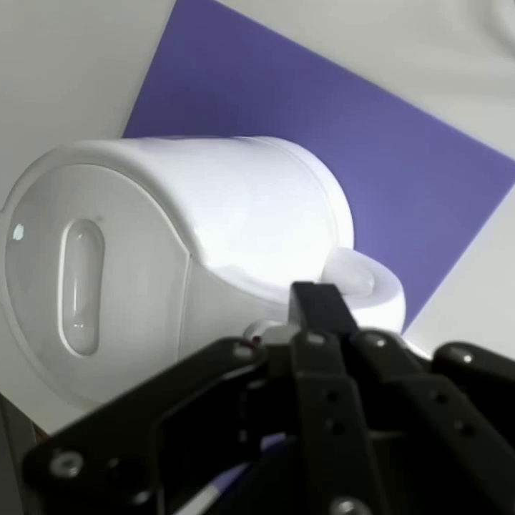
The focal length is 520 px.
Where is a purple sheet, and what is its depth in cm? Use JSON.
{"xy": [236, 83], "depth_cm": 37.1}
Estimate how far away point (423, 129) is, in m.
0.32
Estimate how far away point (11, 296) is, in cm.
24.5
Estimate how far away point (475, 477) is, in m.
0.07
